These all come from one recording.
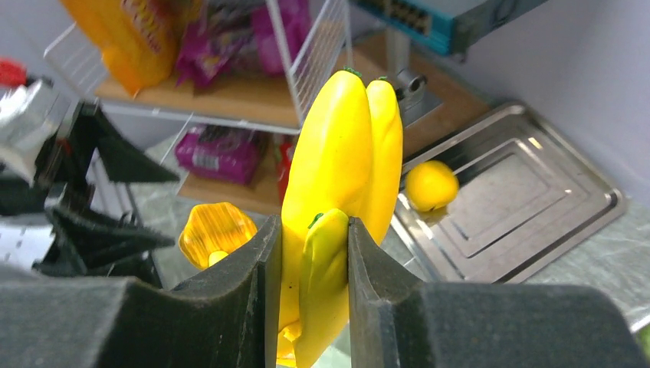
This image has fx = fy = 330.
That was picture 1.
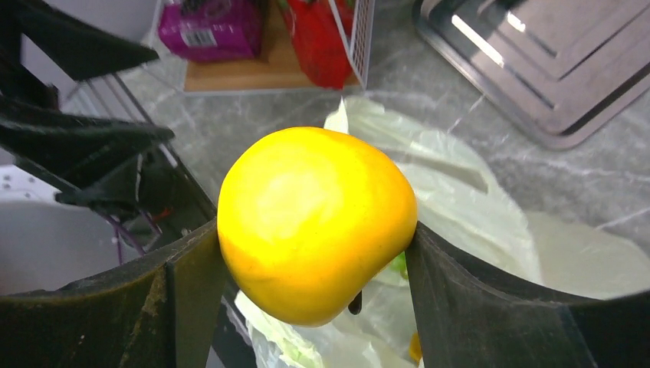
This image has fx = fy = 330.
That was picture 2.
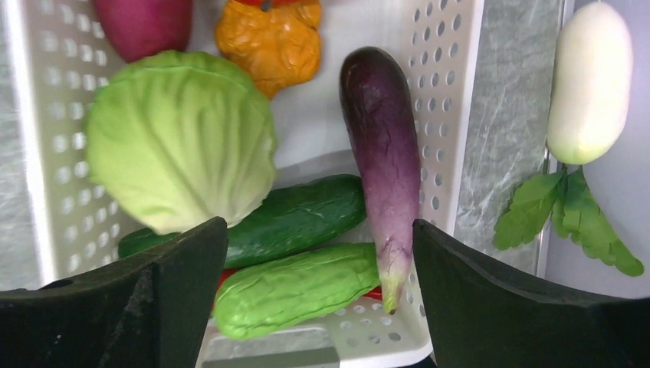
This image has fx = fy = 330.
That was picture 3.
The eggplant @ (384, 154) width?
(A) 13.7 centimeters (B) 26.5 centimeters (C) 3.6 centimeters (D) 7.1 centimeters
C
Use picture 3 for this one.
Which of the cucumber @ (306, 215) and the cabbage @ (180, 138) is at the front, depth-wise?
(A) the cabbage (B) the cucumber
A
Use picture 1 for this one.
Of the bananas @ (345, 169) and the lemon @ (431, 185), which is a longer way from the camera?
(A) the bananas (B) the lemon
B
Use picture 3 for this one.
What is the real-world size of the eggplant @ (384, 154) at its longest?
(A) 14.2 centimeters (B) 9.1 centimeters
A
